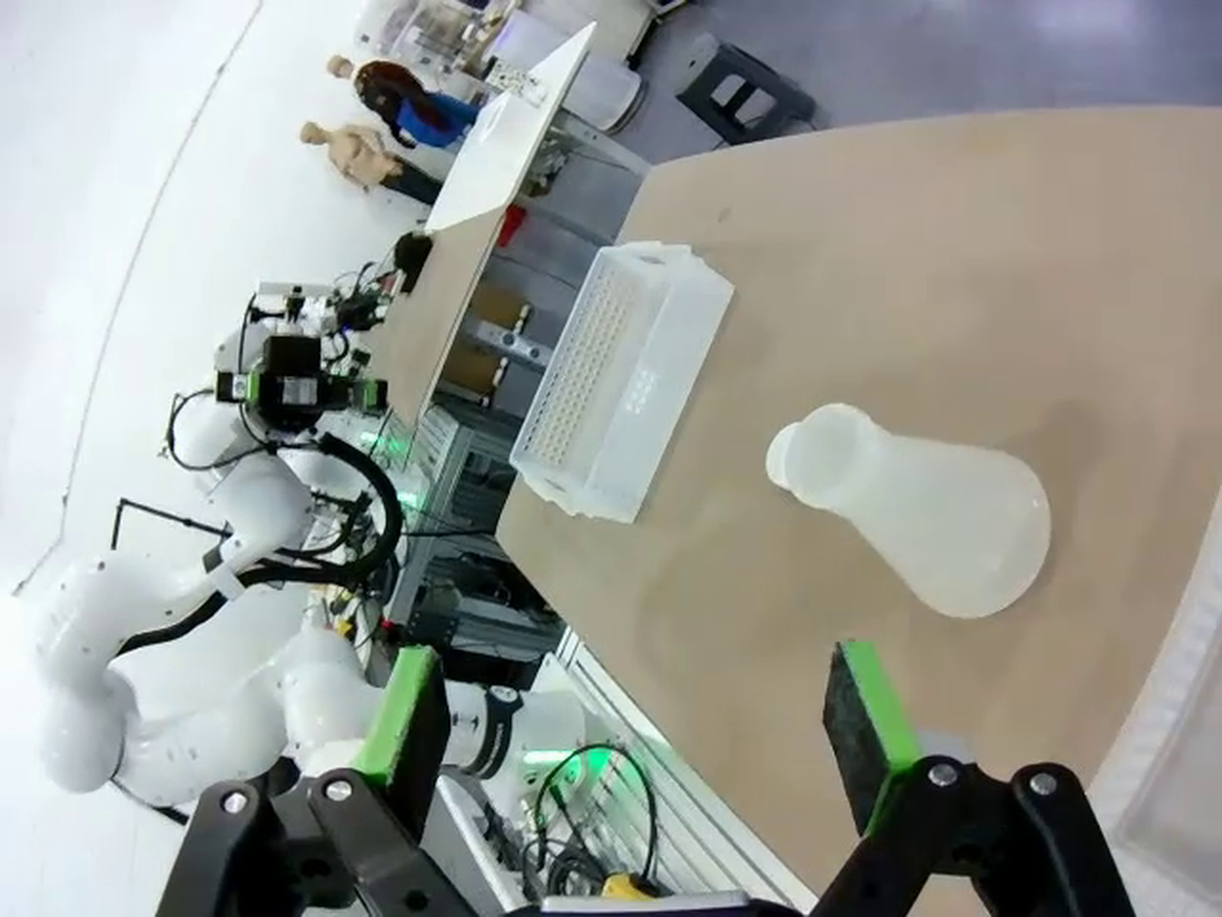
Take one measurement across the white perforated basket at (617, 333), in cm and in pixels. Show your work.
Real size: about 29.1 cm
Opposite edges: (563, 508), (677, 245)
Apparent size = sqrt((677 - 563)^2 + (508 - 245)^2) = 287 px
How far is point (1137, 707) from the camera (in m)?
0.27
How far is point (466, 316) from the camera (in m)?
1.76
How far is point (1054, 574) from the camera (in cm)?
34.1
